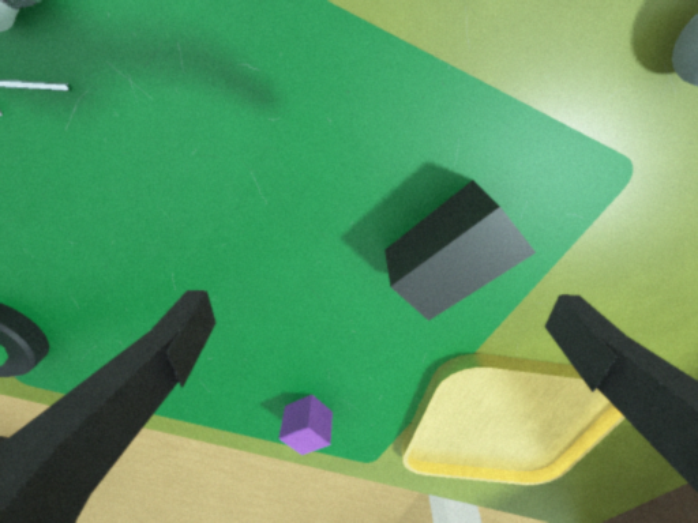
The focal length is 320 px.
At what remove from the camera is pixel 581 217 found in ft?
0.773

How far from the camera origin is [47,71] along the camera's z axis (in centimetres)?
19.2

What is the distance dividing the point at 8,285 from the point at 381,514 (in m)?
2.565

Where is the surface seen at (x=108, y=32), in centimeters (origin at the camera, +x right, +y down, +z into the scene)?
(-13.7, -13.1, 18.1)

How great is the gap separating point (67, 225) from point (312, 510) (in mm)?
2532

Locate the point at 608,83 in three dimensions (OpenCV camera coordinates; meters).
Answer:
(0.156, -0.107, 0.190)

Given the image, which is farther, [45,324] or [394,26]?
[45,324]

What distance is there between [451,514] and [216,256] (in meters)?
2.071

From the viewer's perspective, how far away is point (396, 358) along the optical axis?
0.321 meters

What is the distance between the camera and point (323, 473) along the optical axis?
185.3 centimetres

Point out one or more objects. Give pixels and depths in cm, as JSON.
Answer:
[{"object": "hex key", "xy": [34, 86], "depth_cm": 19.2}, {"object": "block", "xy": [454, 252], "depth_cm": 19.7}, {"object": "tray", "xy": [505, 421], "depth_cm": 37.1}]

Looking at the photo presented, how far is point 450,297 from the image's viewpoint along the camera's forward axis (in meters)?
0.216

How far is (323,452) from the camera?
0.421m

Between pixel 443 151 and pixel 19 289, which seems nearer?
pixel 443 151

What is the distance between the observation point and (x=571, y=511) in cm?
50.3

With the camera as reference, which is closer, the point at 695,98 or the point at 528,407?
the point at 695,98

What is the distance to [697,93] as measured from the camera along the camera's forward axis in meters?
0.192

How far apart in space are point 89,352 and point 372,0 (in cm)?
39.5
